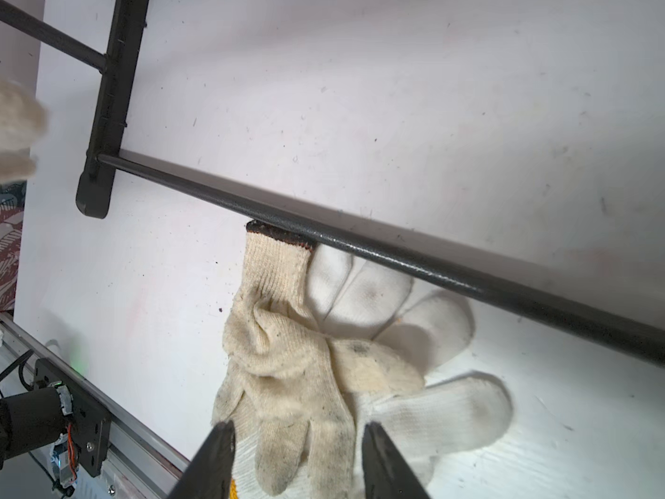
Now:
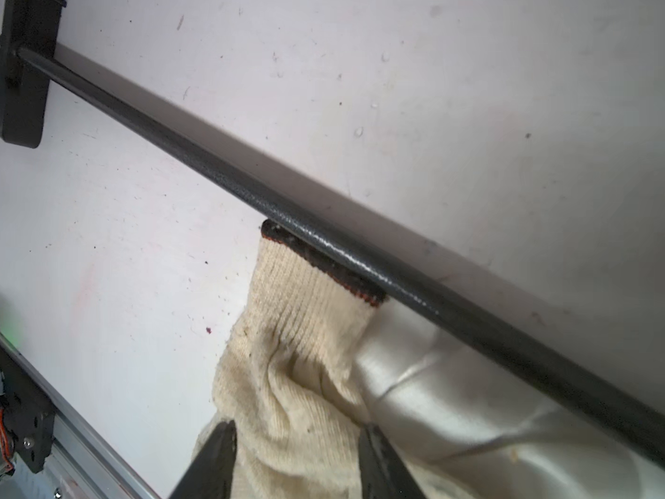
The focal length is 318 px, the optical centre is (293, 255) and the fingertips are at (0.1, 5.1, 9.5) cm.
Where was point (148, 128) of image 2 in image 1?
[178, 183]
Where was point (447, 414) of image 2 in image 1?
[361, 309]
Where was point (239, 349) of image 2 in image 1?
[238, 311]
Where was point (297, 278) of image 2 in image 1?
[269, 252]
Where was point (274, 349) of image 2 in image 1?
[258, 297]
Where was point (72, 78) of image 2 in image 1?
[131, 165]
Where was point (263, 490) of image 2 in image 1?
[256, 393]
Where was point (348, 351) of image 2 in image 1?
[300, 286]
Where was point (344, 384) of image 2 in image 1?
[300, 307]
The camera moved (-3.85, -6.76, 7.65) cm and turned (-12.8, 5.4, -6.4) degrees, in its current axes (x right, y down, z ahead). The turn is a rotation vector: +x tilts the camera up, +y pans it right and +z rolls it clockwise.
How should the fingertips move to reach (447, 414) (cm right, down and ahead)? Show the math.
Match in image 1: (361, 309)
Lens distortion: small
Corrected for the turn = (361, 309) rotated by (12.8, -5.4, 6.4) degrees = (327, 243)
Shift in y = 243 − 414 = -171 px
Pixels from centre = 243 − 255 = -12 px
Depth = (focal length × move down − pixels from centre × move ahead) ÷ shift = (318 × (-6.76) − (-12) × 7.65) ÷ (-171) = (-2149.68 − (-91.8)) ÷ (-171) = -2057.88 ÷ (-171) = 12.0 cm
Right of the camera ≈ 5.8 cm
Down from the camera ≈ 5.6 cm
From the fingertips = (right, down, depth) − fingertips = (5.8, 5.6, 12.0) − (0.1, 5.1, 9.5) = (5.7, 0.5, 2.5) cm
Between the fingers? no
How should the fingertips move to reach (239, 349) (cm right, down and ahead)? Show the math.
Match in image 1: (238, 311)
Lens distortion: small
Corrected for the turn = (238, 311) rotated by (12.8, -5.4, 6.4) degrees = (205, 232)
Shift in y = 232 − 349 = -117 px
Pixels from centre = 232 − 255 = -23 px
Depth = (focal length × move down − pixels from centre × move ahead) ÷ shift = (318 × (-6.76) − (-23) × 7.65) ÷ (-117) = (-2149.68 − (-175.95)) ÷ (-117) = -1973.73 ÷ (-117) = 16.9 cm
Right of the camera ≈ -2.9 cm
Down from the camera ≈ 4.7 cm
From the fingertips = (right, down, depth) − fingertips = (-2.9, 4.7, 16.9) − (0.1, 5.1, 9.5) = (-3.0, -0.4, 7.4) cm
Between the fingers? no
